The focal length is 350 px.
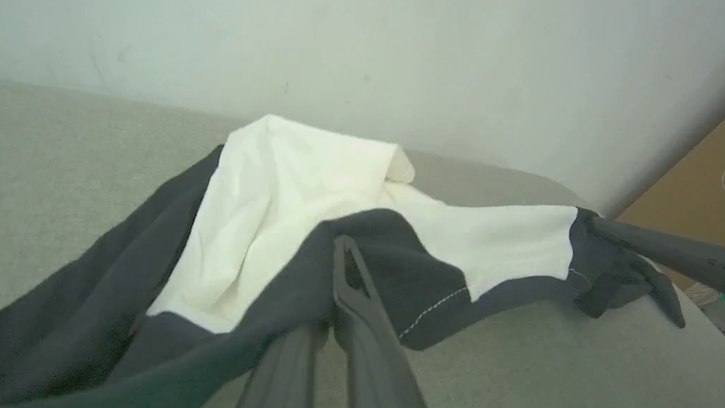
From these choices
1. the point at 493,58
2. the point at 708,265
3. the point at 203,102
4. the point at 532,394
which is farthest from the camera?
the point at 493,58

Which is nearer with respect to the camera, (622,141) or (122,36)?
(122,36)

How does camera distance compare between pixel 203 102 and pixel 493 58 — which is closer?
pixel 203 102

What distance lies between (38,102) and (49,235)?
0.567 ft

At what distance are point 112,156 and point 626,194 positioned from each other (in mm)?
1258

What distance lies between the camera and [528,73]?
636 millimetres

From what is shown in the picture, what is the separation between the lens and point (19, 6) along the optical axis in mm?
351

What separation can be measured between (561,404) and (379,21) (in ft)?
1.568

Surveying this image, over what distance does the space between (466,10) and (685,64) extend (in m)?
0.593

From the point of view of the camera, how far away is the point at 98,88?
44.1cm

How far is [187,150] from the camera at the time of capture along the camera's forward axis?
29.7 centimetres

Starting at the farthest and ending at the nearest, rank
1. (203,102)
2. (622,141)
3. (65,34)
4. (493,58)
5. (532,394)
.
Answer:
(622,141)
(493,58)
(203,102)
(65,34)
(532,394)

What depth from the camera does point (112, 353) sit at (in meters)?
0.159

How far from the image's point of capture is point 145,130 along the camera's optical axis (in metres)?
0.300

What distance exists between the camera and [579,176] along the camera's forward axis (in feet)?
3.016

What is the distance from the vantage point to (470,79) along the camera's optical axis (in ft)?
1.987

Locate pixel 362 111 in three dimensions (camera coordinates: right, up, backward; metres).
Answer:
(0.000, 0.155, -0.586)

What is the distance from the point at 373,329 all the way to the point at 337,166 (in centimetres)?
23.9

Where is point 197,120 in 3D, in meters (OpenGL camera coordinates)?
(-0.166, 0.084, -0.339)

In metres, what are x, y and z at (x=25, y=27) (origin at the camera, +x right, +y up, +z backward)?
(-0.397, 0.209, -0.367)

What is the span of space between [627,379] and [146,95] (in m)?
0.622

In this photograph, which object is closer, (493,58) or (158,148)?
(158,148)

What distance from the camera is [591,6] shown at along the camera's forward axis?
575mm
